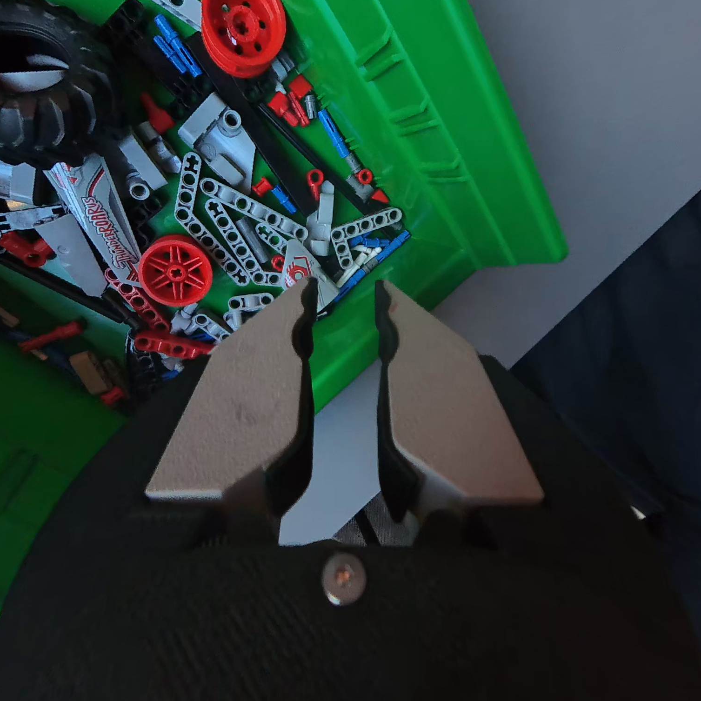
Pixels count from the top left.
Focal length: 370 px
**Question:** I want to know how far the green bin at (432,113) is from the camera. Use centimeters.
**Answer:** 12.2

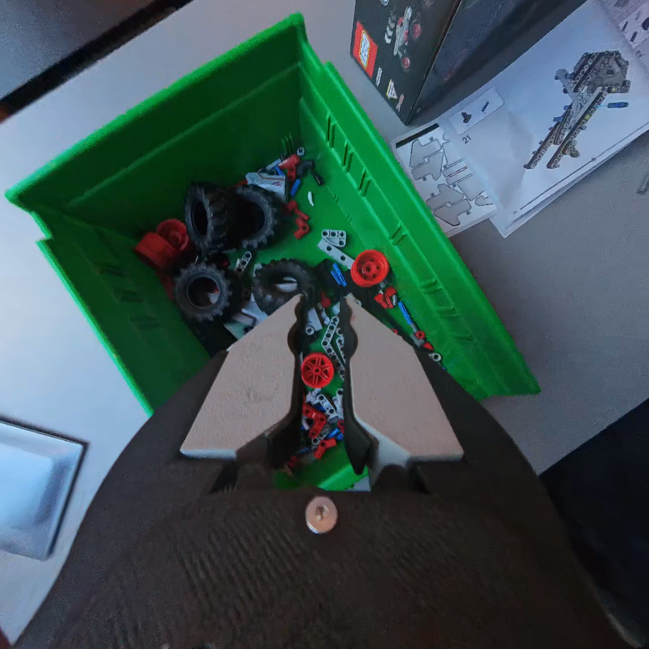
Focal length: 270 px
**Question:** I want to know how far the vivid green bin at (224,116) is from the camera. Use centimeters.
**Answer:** 19.5

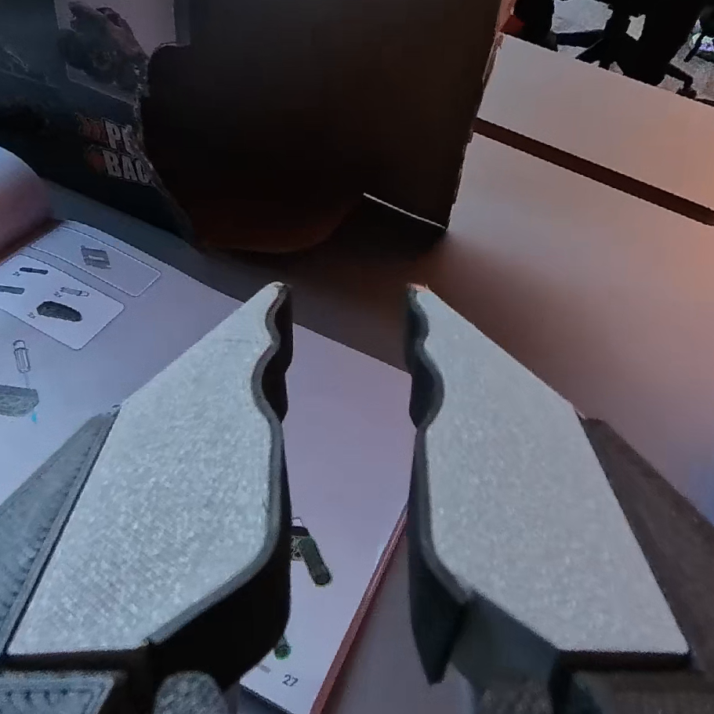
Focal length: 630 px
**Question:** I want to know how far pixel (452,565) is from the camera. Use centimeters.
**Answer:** 7.3

